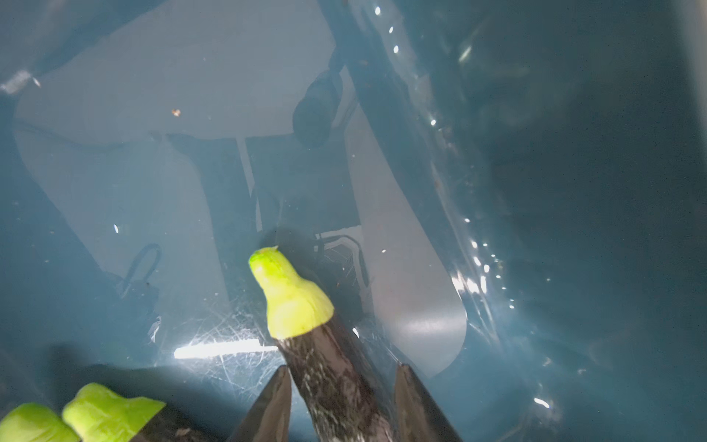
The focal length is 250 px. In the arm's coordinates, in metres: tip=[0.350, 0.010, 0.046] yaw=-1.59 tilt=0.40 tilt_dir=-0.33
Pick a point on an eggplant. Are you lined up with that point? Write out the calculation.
Eggplant: pixel (333, 375)
Spot straight below the gripper: (344, 376)
Offset right in the picture ≈ -0.004 m
Offset up in the picture ≈ 0.003 m
Picture right, in the arm's axes = (cos(yaw), sin(yaw)) = (cos(-1.59), sin(-1.59)) = (-0.019, -1.000)
Picture up, in the arm's axes = (-sin(yaw), cos(yaw)) = (1.000, -0.019)
Move = offset right × picture right + offset up × picture up = -0.004 × (-0.019, -1.000) + 0.003 × (1.000, -0.019) = (0.003, 0.004) m
Goal = tip + move = (0.350, 0.010) + (0.003, 0.004) = (0.353, 0.014) m
Distance to move = √(0.003² + 0.004²) = 0.005 m
Lined up (within 0.02 m)? 0.005 < 0.02, so yes
